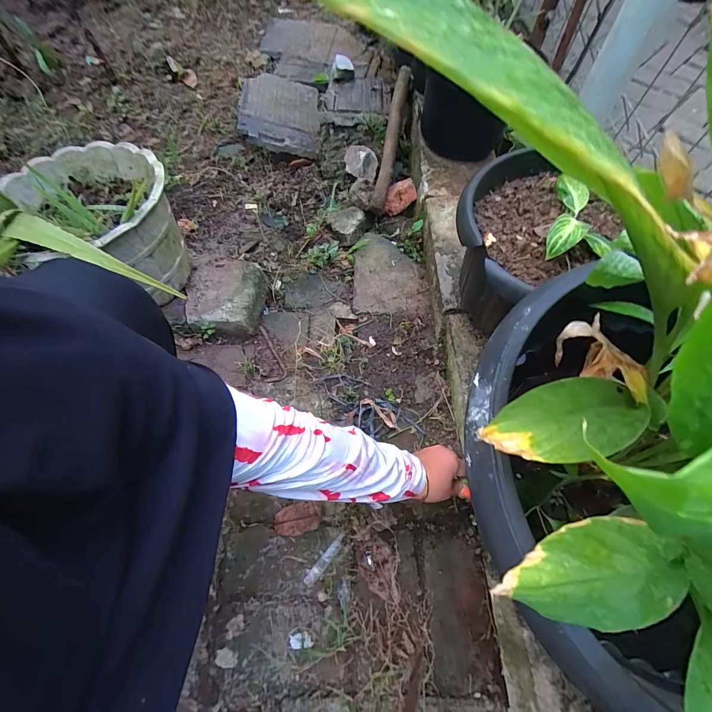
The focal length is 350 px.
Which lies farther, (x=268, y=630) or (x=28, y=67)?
(x=28, y=67)

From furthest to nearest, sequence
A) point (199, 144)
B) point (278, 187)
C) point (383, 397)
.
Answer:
point (199, 144), point (278, 187), point (383, 397)

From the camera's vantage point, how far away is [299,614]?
534mm

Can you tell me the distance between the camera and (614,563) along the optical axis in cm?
16.8

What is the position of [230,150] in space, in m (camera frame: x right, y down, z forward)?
(-0.383, -0.627, 1.072)

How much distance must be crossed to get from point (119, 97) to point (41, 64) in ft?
1.202

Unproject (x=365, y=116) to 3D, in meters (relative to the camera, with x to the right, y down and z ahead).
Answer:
(0.025, -0.656, 0.960)

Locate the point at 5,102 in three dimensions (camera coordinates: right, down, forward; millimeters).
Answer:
(-1138, -823, 1137)

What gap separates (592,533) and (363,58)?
4.983 ft

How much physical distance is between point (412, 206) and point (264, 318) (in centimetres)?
47.0

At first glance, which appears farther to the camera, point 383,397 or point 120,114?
point 120,114

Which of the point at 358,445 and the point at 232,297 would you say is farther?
the point at 232,297

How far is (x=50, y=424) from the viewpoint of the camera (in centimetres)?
16.7

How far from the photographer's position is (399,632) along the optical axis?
0.521 m

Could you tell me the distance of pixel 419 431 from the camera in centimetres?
66.3

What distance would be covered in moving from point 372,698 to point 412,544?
0.661 ft

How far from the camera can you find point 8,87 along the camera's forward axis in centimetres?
115.1

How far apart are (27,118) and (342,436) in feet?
5.007

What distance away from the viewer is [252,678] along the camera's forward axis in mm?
498

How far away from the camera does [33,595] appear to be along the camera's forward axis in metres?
0.173

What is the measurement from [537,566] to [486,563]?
1.598 ft

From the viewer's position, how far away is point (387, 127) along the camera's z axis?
37.23 inches

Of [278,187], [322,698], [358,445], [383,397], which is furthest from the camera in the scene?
[278,187]
